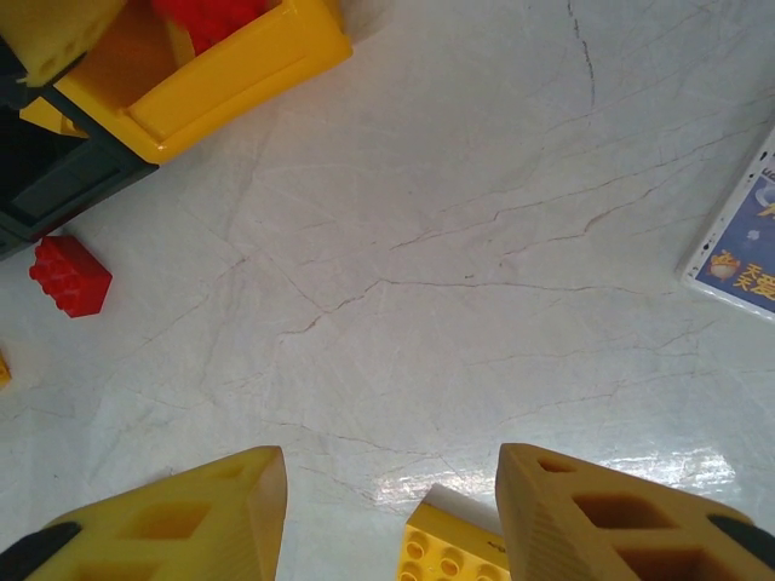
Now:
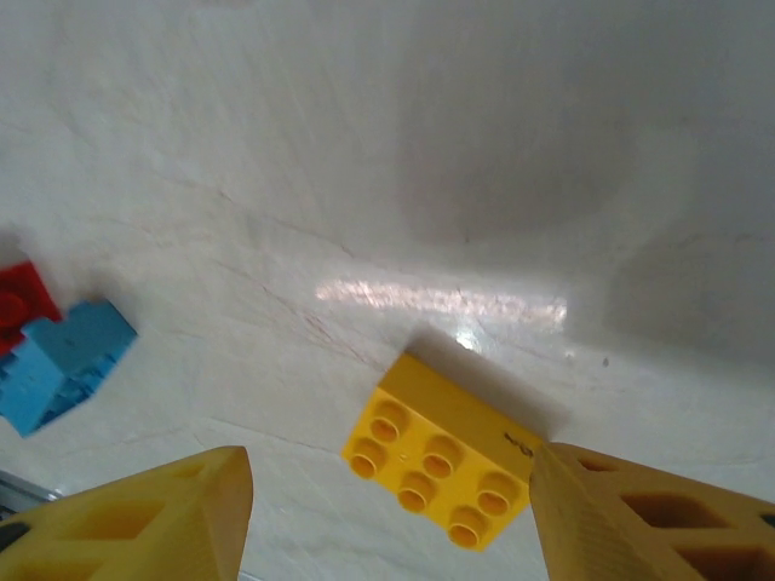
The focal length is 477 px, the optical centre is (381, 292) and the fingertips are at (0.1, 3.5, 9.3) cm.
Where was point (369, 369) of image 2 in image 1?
[403, 518]
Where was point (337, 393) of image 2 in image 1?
[387, 541]
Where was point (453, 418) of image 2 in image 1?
[454, 535]
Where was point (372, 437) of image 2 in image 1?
[410, 559]
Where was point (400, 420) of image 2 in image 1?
[423, 542]
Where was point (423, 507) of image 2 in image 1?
out of view
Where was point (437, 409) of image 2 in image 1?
[444, 532]
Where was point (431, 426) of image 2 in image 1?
[441, 542]
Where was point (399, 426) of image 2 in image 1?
[423, 546]
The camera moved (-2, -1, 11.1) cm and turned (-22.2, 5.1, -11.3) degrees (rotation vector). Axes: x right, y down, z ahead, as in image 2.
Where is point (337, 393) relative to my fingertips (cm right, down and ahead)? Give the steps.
In image 1: (387, 541)
Lens distortion: small
Corrected for the turn = (387, 541) rotated by (22.2, -5.1, 11.3) degrees = (319, 331)
Shift in y = 331 - 393 = -62 px
Pixels from centre = 331 - 292 = 39 px
Depth = (focal length × move down - pixels from centre × move ahead) / shift = (477 × (-1) - 39 × 11.1) / (-62) = (-477 - 432.9) / (-62) = -909.9 / (-62) = 14.7 cm
Right of the camera = (x - centre x) × depth / focal length = (337 - 381) × 14.7 / 477 = -1.4 cm
Down from the camera = (y - centre y) × depth / focal length = (393 - 292) × 14.7 / 477 = 3.1 cm
Offset = (right, down, depth) - fingertips = (-1.4, 3.1, 14.7) - (0.1, 3.5, 9.3) = (-1.5, -0.4, 5.4) cm
Is that point where the fingertips would close? no
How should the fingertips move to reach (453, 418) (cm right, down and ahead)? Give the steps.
In image 1: (454, 535)
Lens distortion: small
Corrected for the turn = (454, 535) rotated by (22.2, -5.1, 11.3) degrees = (379, 336)
Shift in y = 336 - 418 = -82 px
Pixels from centre = 336 - 292 = 44 px
Depth = (focal length × move down - pixels from centre × move ahead) / shift = (477 × (-1) - 44 × 11.1) / (-82) = (-477 - 488.4) / (-82) = -965.4 / (-82) = 11.8 cm
Right of the camera = (x - centre x) × depth / focal length = (453 - 381) × 11.8 / 477 = 1.8 cm
Down from the camera = (y - centre y) × depth / focal length = (418 - 292) × 11.8 / 477 = 3.1 cm
Offset = (right, down, depth) - fingertips = (1.8, 3.1, 11.8) - (0.1, 3.5, 9.3) = (1.7, -0.4, 2.5) cm
Is that point where the fingertips would close? no
